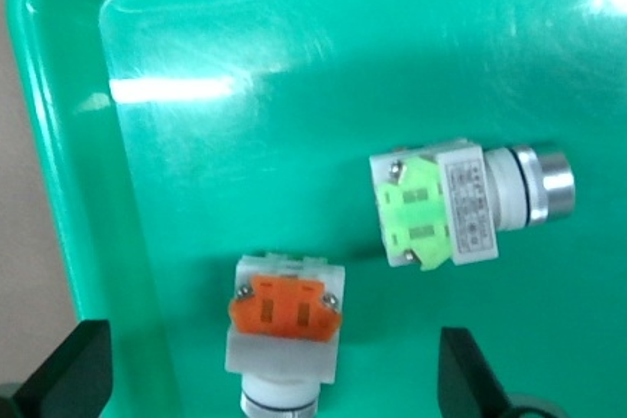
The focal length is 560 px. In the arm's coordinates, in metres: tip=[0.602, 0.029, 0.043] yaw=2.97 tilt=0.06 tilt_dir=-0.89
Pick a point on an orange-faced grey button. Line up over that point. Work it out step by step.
Orange-faced grey button: pixel (281, 336)
Spot straight below the gripper: (281, 336)
Gap right in the image: about -0.001 m
Gap up in the image: about 0.000 m
Image right, in the arm's axes = (cos(yaw), sin(yaw)) = (cos(2.97), sin(2.97)) = (-0.985, 0.171)
Image up, in the arm's axes = (-sin(yaw), cos(yaw)) = (-0.171, -0.985)
Move = gap right * image right + gap up * image up = -0.001 * (-0.985, 0.171) + 0.000 * (-0.171, -0.985) = (0.001, 0.000) m
New position = tip + move = (0.602, 0.029) + (0.001, 0.000) = (0.603, 0.029) m
Length of the move = sqrt(0.001^2 + 0.000^2) = 0.001 m
Lined up already (within 0.02 m)? 0.001 < 0.02, so yes
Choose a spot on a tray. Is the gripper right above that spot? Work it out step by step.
Tray: pixel (465, 336)
Spot straight below the gripper: (281, 336)
Gap right in the image: about 0.050 m
Gap up in the image: about 0.014 m
Image right, in the arm's axes = (cos(yaw), sin(yaw)) = (cos(2.97), sin(2.97)) = (-0.985, 0.171)
Image up, in the arm's axes = (-sin(yaw), cos(yaw)) = (-0.171, -0.985)
Move = gap right * image right + gap up * image up = 0.050 * (-0.985, 0.171) + 0.014 * (-0.171, -0.985) = (-0.052, -0.005) m
New position = tip + move = (0.602, 0.029) + (-0.052, -0.005) = (0.550, 0.024) m
Length of the move = sqrt((-0.052)^2 + (-0.005)^2) = 0.052 m
Lined up (within 0.02 m)? 0.052 >= 0.02, so no
